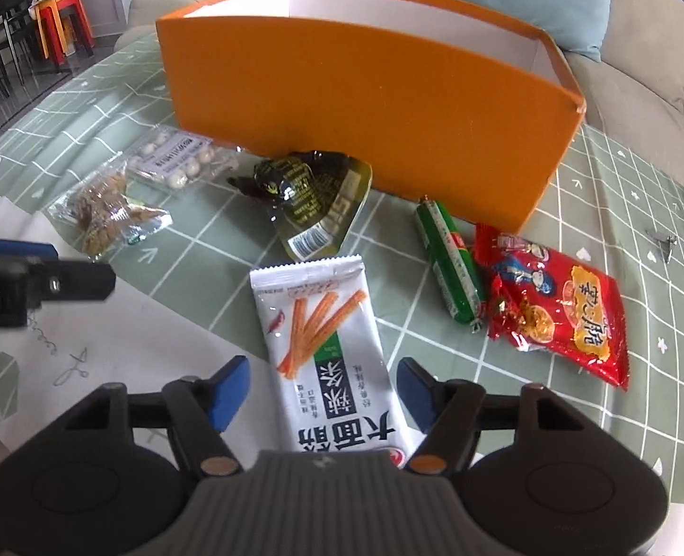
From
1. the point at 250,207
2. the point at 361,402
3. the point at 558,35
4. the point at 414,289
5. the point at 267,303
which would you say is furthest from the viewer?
the point at 558,35

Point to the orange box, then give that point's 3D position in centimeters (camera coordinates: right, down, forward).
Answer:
(368, 103), at (1.6, -10.4, 19.3)

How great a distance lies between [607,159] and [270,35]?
39.5 centimetres

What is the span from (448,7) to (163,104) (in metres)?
0.318

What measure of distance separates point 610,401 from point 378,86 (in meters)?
0.239

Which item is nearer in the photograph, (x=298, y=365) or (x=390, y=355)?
(x=298, y=365)

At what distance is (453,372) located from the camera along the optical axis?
176 mm

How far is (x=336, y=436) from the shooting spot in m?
0.135

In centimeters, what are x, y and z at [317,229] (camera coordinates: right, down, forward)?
(-1.5, -2.9, 21.3)

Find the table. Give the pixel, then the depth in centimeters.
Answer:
[590, 226], 25.0 centimeters

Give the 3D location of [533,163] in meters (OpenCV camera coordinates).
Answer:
(0.113, -0.067, 0.179)

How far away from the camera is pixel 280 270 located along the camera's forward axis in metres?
0.182

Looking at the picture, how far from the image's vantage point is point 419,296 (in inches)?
7.91

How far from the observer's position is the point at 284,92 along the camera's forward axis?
0.206 metres

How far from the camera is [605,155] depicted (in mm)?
328

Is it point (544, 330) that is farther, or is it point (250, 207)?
point (250, 207)

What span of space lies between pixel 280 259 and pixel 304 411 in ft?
0.313

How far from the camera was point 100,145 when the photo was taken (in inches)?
10.34

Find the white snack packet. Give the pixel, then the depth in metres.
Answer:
(330, 349), 0.164 metres

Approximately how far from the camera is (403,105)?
0.185 metres
